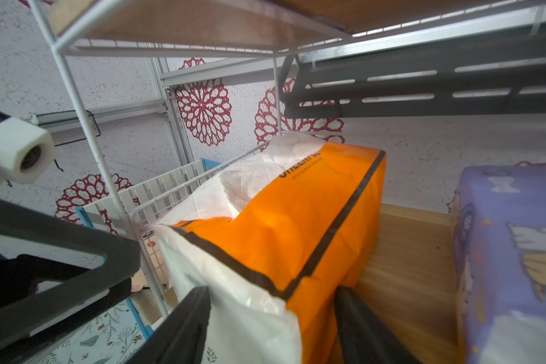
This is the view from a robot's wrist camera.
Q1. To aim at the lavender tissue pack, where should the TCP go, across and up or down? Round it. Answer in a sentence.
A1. To aim the arm at the lavender tissue pack, jog it 13 cm right and 3 cm up.

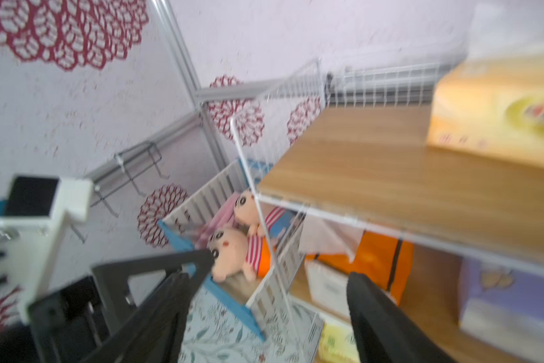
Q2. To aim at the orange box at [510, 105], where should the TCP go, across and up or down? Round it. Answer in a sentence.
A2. To aim the arm at the orange box at [510, 105], jog it 17 cm right and 5 cm up.

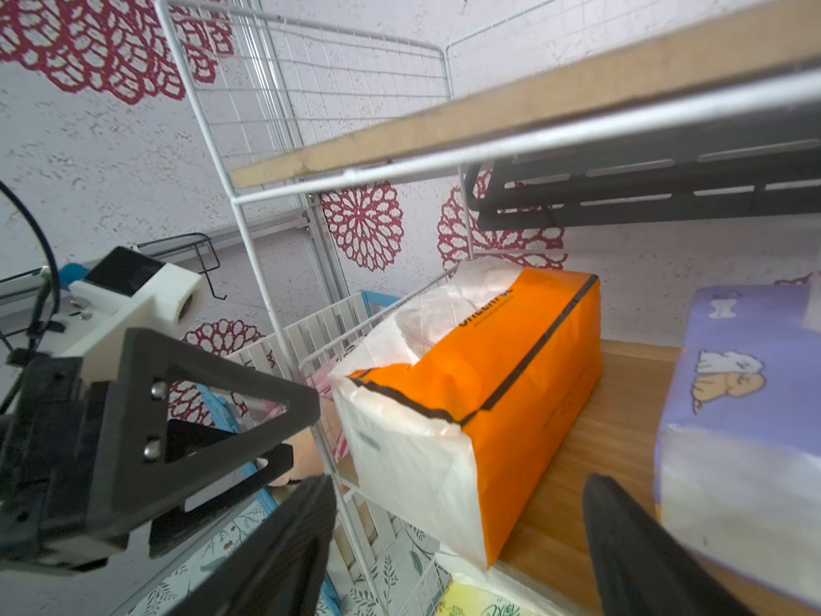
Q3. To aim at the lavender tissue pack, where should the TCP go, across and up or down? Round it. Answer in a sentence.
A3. To aim the arm at the lavender tissue pack, jog it 10 cm right and 1 cm up.

